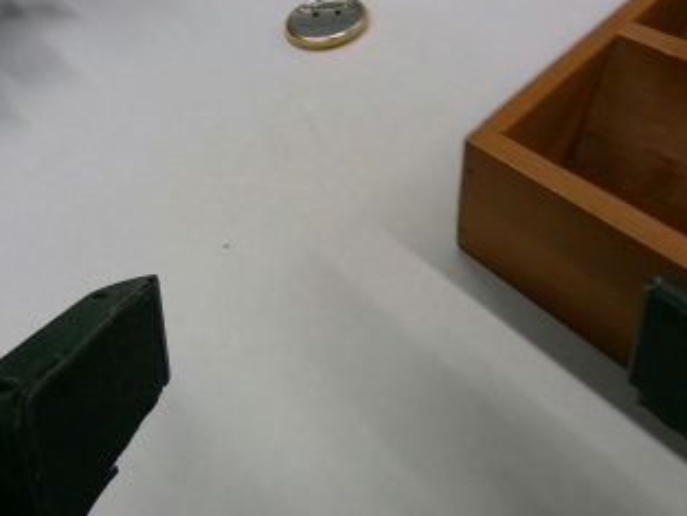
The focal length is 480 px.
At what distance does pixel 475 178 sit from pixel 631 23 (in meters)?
0.068

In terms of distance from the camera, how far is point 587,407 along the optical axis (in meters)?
0.131

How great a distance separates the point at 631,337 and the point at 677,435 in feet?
0.097

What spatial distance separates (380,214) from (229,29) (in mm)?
158

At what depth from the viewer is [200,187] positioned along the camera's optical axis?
19.9 cm

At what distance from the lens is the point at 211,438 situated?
0.141 metres

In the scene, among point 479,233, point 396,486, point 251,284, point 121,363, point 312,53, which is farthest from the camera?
point 312,53

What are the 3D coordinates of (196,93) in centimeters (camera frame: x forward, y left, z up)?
(23.5, 7.2, 8.1)

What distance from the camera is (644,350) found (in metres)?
0.080

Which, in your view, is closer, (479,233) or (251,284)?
(479,233)

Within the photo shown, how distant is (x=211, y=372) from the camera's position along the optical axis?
0.502 ft

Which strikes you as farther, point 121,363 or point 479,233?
point 479,233

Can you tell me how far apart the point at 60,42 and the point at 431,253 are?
0.855 ft

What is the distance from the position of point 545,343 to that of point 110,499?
0.439 feet

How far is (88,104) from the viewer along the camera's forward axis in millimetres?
243

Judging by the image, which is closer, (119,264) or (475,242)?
(475,242)

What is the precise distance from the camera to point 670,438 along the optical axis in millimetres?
124

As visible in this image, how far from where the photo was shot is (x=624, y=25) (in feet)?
0.451

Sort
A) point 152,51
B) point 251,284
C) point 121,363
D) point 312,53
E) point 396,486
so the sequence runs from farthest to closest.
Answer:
point 152,51
point 312,53
point 251,284
point 396,486
point 121,363

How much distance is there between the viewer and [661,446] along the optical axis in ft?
0.403

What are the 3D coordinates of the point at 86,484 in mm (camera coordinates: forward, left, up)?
(65, 35, -31)

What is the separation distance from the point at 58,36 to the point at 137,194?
15.9cm

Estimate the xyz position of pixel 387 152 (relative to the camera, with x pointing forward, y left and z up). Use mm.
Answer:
(195, -18, 43)
